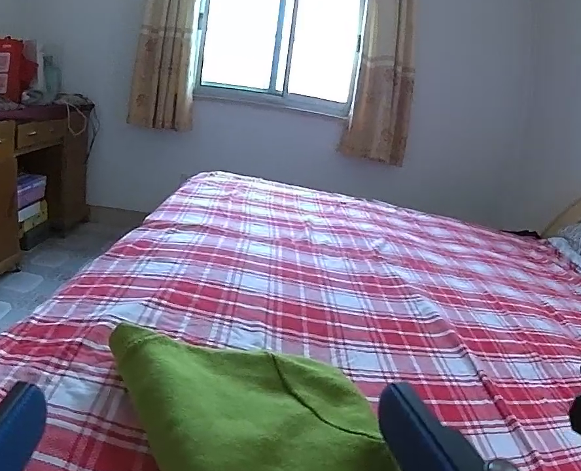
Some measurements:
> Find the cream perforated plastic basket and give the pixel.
I can't tell, because I don't see any cream perforated plastic basket.
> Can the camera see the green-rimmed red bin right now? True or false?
false
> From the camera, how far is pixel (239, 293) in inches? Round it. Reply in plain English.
Around 24 inches.
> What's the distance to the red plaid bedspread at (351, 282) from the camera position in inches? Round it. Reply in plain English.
About 30 inches.
